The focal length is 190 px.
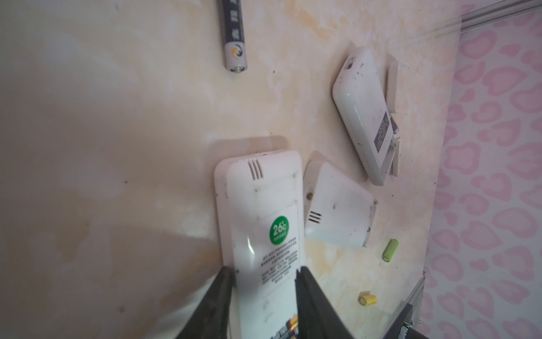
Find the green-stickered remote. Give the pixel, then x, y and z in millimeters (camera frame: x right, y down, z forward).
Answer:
(257, 205), at (-3, 17, 92)

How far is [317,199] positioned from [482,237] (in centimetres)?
72.0

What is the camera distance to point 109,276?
0.071 metres

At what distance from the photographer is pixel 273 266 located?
0.103m

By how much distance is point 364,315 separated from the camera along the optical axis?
265 mm

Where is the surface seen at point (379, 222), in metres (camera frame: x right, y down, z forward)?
(0.161, 0.069, 0.264)

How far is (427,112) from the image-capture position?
0.386 m

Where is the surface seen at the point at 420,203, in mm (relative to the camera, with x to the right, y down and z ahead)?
(366, 74, 441)

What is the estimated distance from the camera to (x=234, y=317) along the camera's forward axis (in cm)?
9.6

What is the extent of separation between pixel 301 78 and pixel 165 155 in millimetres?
98

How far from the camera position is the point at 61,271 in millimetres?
63

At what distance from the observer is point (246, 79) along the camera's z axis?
10.1 cm

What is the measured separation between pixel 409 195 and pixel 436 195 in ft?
1.206

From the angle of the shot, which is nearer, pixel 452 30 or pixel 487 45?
pixel 452 30

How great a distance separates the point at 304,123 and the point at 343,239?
0.096 meters

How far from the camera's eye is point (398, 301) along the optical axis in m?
0.394

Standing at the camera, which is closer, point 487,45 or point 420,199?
point 420,199

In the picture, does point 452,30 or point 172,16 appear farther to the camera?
point 452,30
